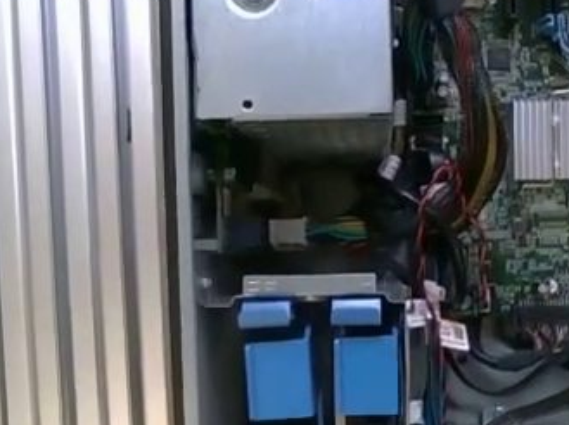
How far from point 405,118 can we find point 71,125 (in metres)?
0.18

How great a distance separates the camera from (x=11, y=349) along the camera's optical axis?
1.290 ft

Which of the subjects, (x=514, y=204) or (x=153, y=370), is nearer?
(x=514, y=204)

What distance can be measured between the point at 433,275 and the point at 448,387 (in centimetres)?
8.6

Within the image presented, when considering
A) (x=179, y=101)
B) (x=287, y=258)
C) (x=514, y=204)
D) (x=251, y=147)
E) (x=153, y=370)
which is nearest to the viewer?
(x=179, y=101)

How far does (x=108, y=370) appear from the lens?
38.9 centimetres

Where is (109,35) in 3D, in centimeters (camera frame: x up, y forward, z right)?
(9.7, 39.8, -9.5)

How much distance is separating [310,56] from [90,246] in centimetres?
21.8

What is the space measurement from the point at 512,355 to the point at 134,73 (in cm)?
25.7

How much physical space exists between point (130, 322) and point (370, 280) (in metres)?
0.20

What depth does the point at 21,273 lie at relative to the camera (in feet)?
1.29

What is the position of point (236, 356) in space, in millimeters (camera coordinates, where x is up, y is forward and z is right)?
(-56, 269, -18)

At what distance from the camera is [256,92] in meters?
0.22

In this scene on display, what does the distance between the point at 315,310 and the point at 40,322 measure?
0.22 meters

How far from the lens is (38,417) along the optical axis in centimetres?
39.1

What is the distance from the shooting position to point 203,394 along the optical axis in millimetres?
224

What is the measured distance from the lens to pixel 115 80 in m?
0.40

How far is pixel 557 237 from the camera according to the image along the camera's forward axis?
0.35 metres

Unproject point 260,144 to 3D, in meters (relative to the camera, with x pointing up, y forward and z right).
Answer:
(0.026, 0.265, -0.008)

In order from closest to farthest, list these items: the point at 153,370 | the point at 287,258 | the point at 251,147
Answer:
the point at 251,147
the point at 287,258
the point at 153,370

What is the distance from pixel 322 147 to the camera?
0.28 m

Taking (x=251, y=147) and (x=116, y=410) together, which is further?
(x=116, y=410)

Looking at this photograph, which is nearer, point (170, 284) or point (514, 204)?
point (514, 204)
